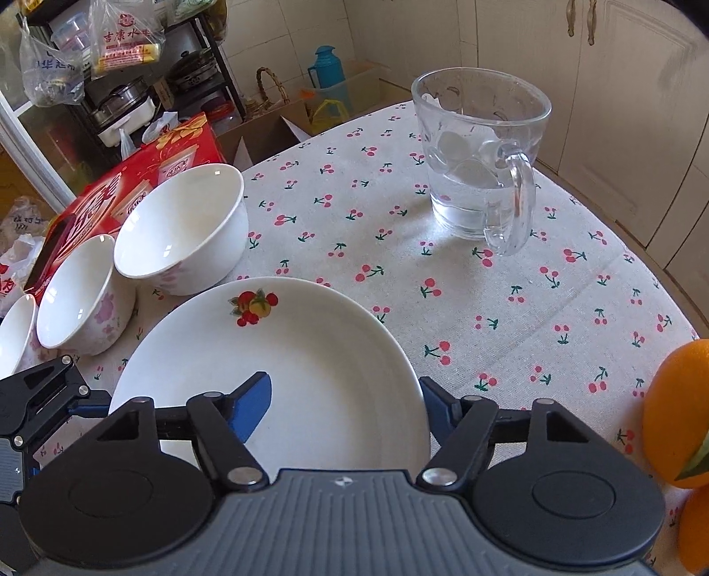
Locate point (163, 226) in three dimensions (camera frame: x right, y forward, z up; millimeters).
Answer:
(-149, 240, 65)

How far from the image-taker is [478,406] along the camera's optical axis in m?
0.085

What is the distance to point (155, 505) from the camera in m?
0.044

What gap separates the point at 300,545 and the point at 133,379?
16.0 cm

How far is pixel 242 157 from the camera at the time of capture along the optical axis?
836 millimetres

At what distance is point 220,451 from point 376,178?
24.3 cm

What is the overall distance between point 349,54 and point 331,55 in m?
0.296

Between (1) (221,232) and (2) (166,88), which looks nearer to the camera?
(1) (221,232)

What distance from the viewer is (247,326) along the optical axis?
0.576 feet

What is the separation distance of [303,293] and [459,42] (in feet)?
3.834

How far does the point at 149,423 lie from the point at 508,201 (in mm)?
198

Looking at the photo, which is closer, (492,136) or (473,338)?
(492,136)

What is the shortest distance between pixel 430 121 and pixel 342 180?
0.125 metres

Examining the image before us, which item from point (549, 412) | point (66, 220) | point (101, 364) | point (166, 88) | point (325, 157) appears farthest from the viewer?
point (166, 88)

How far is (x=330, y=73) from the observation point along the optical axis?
1216 mm

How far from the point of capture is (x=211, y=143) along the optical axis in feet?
1.376

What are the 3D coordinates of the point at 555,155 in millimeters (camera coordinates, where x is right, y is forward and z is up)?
(650, 781, 457)

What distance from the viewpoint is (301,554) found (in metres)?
0.037

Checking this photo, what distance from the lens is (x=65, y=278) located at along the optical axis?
22.5cm

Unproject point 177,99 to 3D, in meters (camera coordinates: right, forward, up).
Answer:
(-0.660, 1.007, 0.815)

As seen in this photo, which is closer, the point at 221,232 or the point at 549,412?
the point at 549,412

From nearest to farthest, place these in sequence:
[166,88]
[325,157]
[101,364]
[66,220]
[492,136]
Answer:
[492,136] < [101,364] < [325,157] < [66,220] < [166,88]

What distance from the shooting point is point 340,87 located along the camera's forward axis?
1.245 m
